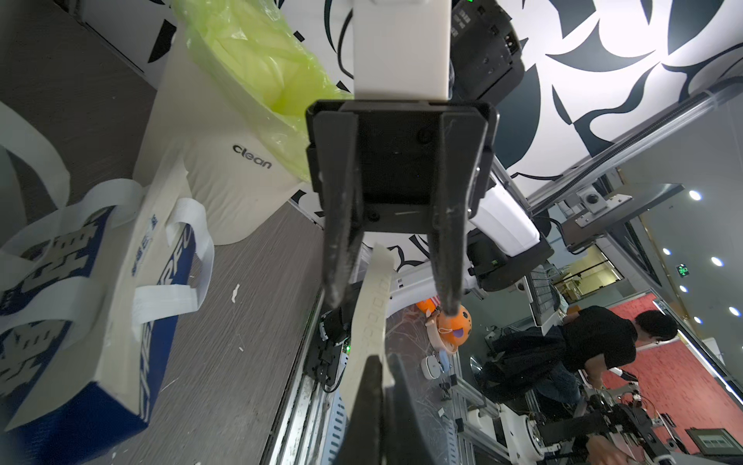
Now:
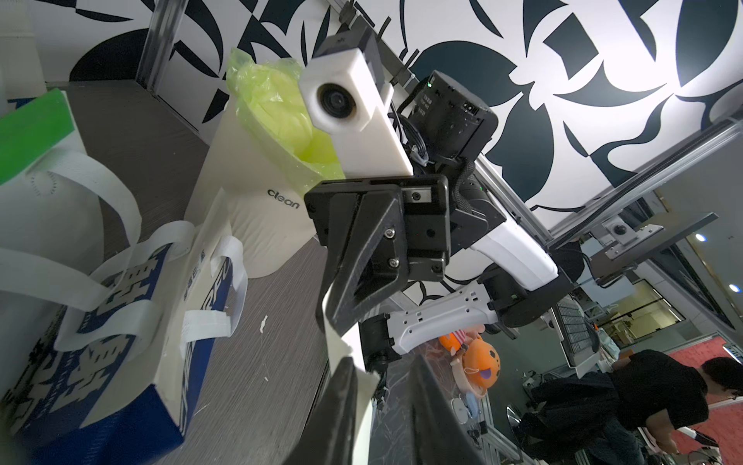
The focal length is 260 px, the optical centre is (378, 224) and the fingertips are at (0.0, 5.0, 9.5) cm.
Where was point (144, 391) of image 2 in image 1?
[82, 389]
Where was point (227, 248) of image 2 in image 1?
[186, 213]
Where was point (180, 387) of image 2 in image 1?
[136, 373]
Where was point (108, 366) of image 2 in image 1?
[40, 354]
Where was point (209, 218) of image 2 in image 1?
[159, 177]
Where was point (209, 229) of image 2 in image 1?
[160, 191]
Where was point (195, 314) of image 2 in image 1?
[149, 291]
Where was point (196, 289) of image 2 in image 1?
[148, 262]
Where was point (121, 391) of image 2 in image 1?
[56, 386]
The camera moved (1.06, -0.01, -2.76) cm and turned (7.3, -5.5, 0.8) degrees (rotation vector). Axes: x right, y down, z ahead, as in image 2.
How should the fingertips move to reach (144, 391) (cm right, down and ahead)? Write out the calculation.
Match in image 1: (82, 389)
Lens distortion: small
With the camera's turn undone = (82, 389) rotated by (-7.3, 5.5, -0.8) degrees = (114, 424)
Shift in y = 424 − 391 = 33 px
Pixels from centre = 424 − 224 = 200 px
Depth = (focal length × move down − pixels from centre × move ahead) ÷ shift = (260 × (-0.01) − 200 × (-2.76)) ÷ 33 = (-2.6 − (-552)) ÷ 33 = 549.4 ÷ 33 = 16.6 cm
Right of the camera ≈ -15.0 cm
Down from the camera ≈ 10.0 cm
From the fingertips = (right, down, depth) − fingertips = (-15.0, 10.0, 16.6) − (0.0, 5.0, 9.5) = (-15.0, 5.0, 7.1) cm
Between the fingers? no
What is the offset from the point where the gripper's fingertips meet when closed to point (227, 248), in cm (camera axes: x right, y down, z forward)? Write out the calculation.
Match in image 1: (186, 213)
Lens distortion: small
With the camera's turn undone = (186, 213) rotated by (-7.3, 5.5, -0.8) degrees = (222, 248)
Shift in x = 222 − 227 = -5 px, too small to triangulate
Depth ≈ 28.5 cm
Right of the camera = (x − centre x) × depth ÷ focal length = (227 − 378) × 28.5 ÷ 260 = -16.6 cm
Down from the camera = (y − centre y) × depth ÷ focal length = (248 − 224) × 28.5 ÷ 260 = 2.6 cm
From the fingertips = (right, down, depth) − fingertips = (-16.6, 2.6, 28.5) − (0.0, 5.0, 9.5) = (-16.6, -2.4, 19.0) cm
Between the fingers? no
